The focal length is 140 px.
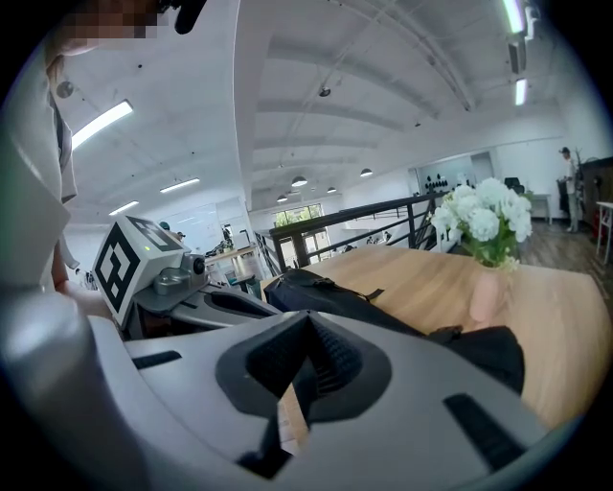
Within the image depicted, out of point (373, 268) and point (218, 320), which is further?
point (373, 268)

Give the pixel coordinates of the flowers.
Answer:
(482, 222)

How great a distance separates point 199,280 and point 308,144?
5000mm

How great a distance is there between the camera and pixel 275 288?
325 mm

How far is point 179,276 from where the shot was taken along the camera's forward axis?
104 millimetres

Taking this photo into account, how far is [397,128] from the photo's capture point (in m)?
3.717

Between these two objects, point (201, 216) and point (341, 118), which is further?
point (201, 216)

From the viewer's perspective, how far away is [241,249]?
233.8 cm

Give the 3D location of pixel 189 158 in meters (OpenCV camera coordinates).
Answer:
(-3.295, -2.294, 3.002)

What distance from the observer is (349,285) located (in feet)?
1.727

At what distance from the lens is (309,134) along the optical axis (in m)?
3.740

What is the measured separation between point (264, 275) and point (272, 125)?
12.517ft

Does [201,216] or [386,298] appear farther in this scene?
[201,216]

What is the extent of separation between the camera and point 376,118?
10.518 ft

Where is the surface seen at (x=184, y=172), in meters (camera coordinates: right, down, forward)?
(-3.710, -2.080, 3.299)

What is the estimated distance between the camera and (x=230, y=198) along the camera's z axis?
4708 mm

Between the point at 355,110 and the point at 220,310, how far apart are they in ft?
15.106

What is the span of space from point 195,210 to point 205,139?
2.435 m
